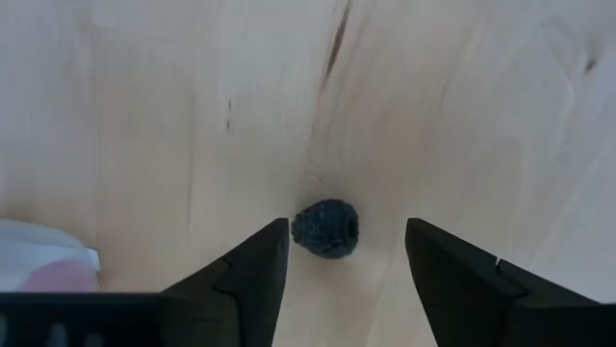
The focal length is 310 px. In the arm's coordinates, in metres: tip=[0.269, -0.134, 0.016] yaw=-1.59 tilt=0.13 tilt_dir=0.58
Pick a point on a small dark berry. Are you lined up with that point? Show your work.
Small dark berry: pixel (325, 228)
Where the gripper would land: (339, 221)
Error right in the image ≈ -0.005 m
Error up in the image ≈ -0.002 m
Image right, in the arm's axes = (cos(yaw), sin(yaw)) = (cos(-1.59), sin(-1.59)) = (-0.019, -1.000)
Image up, in the arm's axes = (-sin(yaw), cos(yaw)) = (1.000, -0.019)
Move = error right * image right + error up * image up = -0.005 * (-0.019, -1.000) + (-0.002) * (1.000, -0.019) = (-0.002, 0.005) m
New position = tip + move = (0.269, -0.134) + (-0.002, 0.005) = (0.267, -0.129) m
Length of the move = sqrt((-0.002)^2 + 0.005^2) = 0.005 m
Lined up (within 0.02 m)? 0.005 < 0.02, so yes
